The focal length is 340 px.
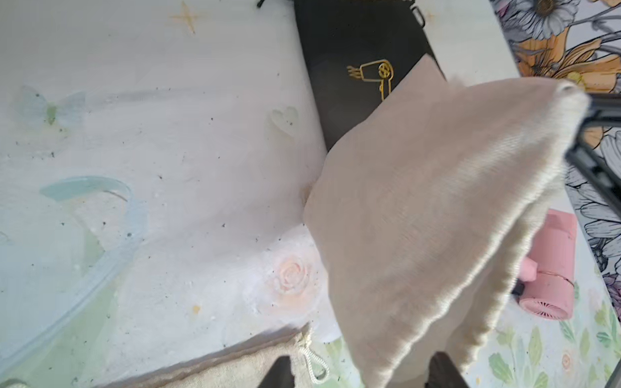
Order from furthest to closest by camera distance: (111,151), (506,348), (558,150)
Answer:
(506,348), (111,151), (558,150)

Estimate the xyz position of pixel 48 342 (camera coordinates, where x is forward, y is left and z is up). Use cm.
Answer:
(27.3, 17.9, -9.7)

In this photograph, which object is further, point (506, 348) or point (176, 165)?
point (506, 348)

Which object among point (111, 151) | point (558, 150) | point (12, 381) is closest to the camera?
point (558, 150)

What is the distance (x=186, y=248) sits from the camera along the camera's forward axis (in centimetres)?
31.9

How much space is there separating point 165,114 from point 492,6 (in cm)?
71.4

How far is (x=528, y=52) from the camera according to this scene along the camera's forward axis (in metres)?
0.663

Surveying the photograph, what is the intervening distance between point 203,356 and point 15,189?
0.598 feet

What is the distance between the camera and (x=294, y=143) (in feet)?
1.257

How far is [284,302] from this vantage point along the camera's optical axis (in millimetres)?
338

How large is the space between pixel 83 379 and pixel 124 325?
0.038m

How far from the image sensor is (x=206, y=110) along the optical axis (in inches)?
13.98

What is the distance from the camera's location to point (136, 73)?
0.339 m

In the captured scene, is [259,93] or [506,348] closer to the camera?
[259,93]

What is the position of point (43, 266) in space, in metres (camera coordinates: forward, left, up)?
(0.283, 0.189, -0.049)

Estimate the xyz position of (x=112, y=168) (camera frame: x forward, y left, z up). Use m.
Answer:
(0.313, 0.161, 0.020)

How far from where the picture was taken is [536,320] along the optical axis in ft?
1.546

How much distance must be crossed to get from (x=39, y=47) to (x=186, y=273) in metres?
0.212

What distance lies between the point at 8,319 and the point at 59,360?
0.042m

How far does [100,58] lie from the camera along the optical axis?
1.088 ft

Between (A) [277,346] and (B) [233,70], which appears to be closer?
(A) [277,346]

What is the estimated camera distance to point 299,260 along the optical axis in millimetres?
354

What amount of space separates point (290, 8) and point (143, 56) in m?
0.181
